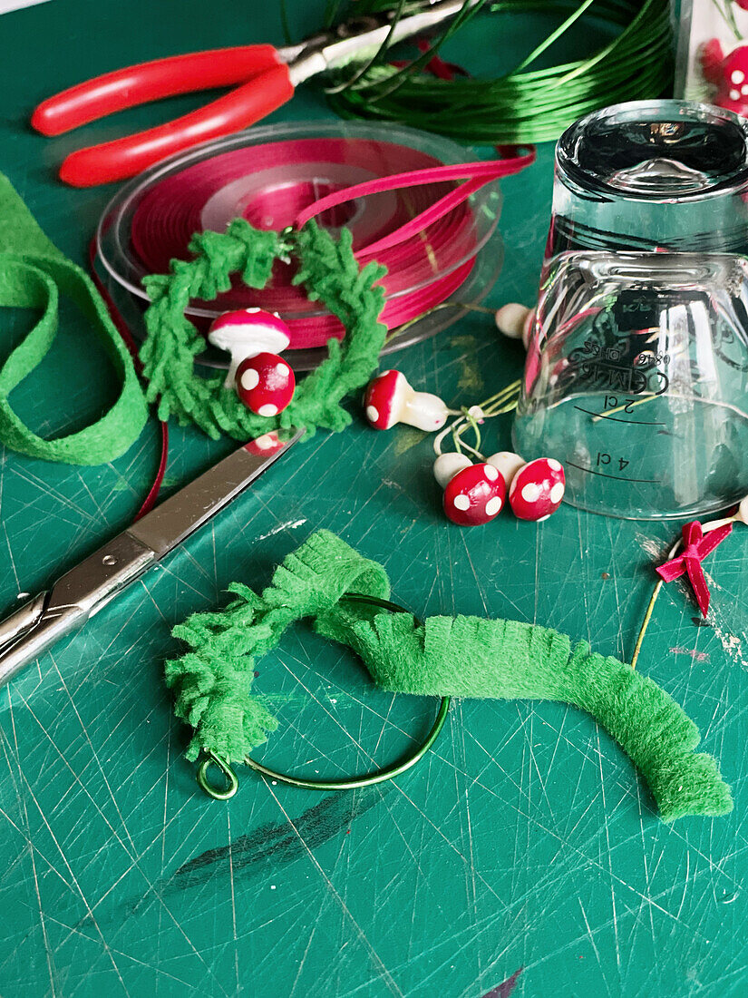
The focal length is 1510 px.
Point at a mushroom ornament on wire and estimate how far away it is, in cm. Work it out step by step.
Position in the image: (402, 405)
Endpoints: (365, 393), (446, 417)
Size in pixels = sqrt((446 - 365)^2 + (417 - 393)^2) = 84 px
Physical size: about 1.8 cm
Depth = focal length * physical size / size in pixels = 1510 * 1.8 / 84 = 32.4 cm
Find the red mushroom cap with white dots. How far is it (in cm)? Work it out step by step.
Position in the image: (475, 495)
Endpoints: (451, 519), (498, 470)
Size in pixels = sqrt((498 - 451)^2 + (519 - 470)^2) = 68 px
Physical size: about 1.3 cm
Depth = focal length * physical size / size in pixels = 1510 * 1.3 / 68 = 28.9 cm
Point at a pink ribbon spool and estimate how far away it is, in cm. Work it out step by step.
Position in the image: (335, 193)
Endpoints: (133, 215), (475, 223)
Size in pixels = sqrt((475 - 133)^2 + (223 - 215)^2) = 342 px
Physical size: about 8.1 cm
Depth = focal length * physical size / size in pixels = 1510 * 8.1 / 342 = 35.8 cm
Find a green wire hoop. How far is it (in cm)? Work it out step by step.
Position in the image: (323, 782)
Endpoints: (213, 798), (447, 697)
Size in pixels = sqrt((447 - 213)^2 + (798 - 697)^2) = 255 px
Physical size: about 4.5 cm
Depth = focal length * physical size / size in pixels = 1510 * 4.5 / 255 = 26.6 cm
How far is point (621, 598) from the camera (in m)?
0.29
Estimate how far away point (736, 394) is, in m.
0.30
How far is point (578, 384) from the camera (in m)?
0.31
